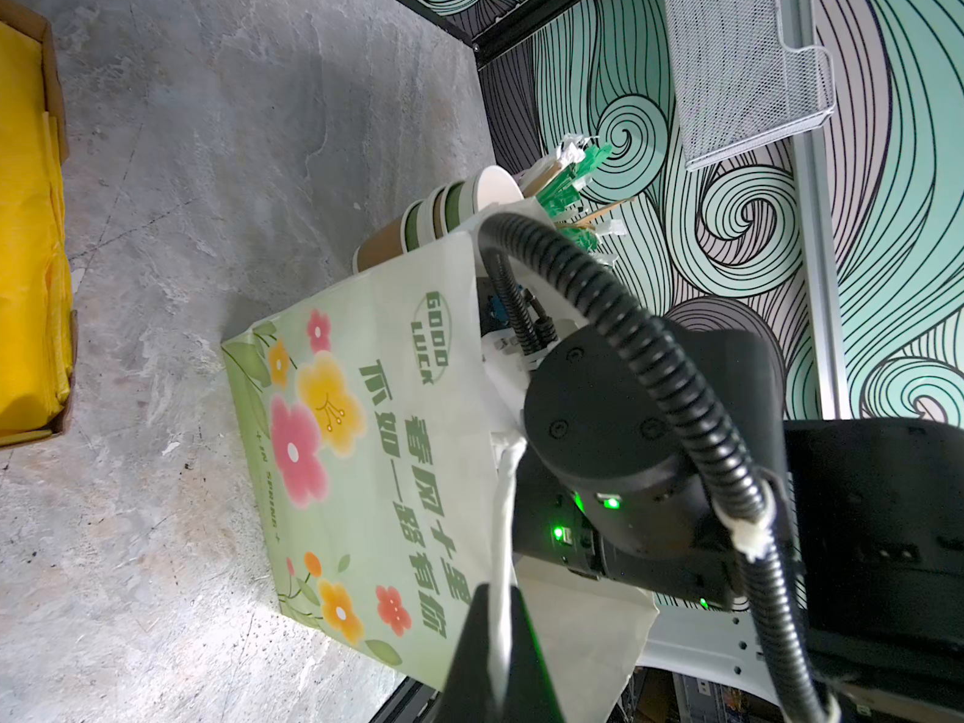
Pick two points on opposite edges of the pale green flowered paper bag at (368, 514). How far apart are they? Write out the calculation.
Real size ≈ 19.4 cm
Edge pixels: (345, 281), (384, 662)
Size in pixels = √((384 − 345)² + (662 − 281)²) = 383 px
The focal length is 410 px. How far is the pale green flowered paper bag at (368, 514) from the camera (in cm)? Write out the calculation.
Depth = focal length × real size / size in pixels = 410 × 19.4 / 383 = 20.8 cm
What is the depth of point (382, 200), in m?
0.469
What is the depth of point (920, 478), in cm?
12.4
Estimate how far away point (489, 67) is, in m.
0.729
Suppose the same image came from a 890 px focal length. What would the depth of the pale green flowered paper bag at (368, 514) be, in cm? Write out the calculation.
Depth = focal length × real size / size in pixels = 890 × 19.4 / 383 = 45.1 cm
